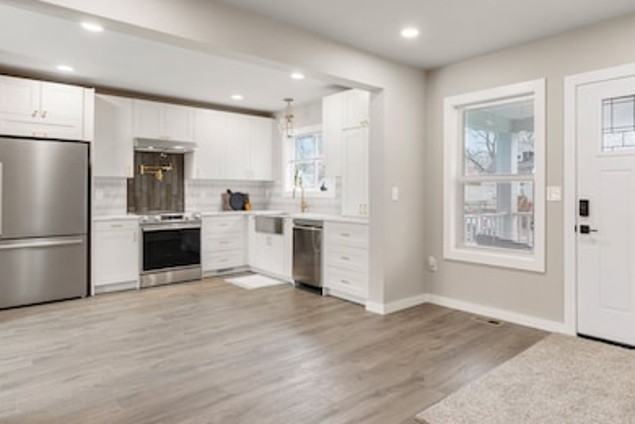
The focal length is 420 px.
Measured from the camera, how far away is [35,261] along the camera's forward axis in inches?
195

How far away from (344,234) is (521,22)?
2.76m

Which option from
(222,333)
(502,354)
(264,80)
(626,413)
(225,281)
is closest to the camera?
(626,413)

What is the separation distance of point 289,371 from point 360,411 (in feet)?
2.42

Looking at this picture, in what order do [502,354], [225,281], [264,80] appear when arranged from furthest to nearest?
[225,281] → [264,80] → [502,354]

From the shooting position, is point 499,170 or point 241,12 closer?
point 241,12

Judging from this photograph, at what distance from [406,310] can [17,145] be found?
4.43 metres

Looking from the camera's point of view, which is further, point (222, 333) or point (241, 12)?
point (222, 333)

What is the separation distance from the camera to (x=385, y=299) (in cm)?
421

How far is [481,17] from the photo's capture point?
3078 millimetres

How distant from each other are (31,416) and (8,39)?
3.28 metres

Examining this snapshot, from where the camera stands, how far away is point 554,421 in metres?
2.12

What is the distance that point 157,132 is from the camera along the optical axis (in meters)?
5.98

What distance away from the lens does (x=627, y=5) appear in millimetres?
2756

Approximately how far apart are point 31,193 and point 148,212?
1.64 meters

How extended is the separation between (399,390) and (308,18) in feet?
8.99

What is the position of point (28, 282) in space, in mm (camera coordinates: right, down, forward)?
(-3032, 746, 4930)

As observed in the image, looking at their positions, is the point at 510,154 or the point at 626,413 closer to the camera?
the point at 626,413

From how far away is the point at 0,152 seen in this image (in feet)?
15.6

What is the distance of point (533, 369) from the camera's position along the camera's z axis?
2747mm

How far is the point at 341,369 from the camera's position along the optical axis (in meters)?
2.94

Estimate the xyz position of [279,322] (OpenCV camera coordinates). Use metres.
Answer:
(-0.33, 1.04, 4.09)

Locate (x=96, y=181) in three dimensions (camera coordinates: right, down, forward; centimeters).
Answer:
(-281, -40, 585)
